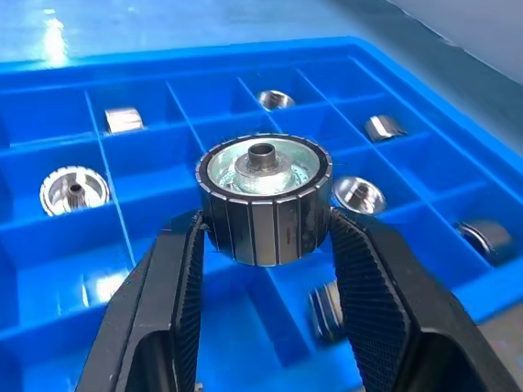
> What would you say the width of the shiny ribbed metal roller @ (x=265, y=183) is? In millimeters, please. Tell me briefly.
Best guess: 32mm.
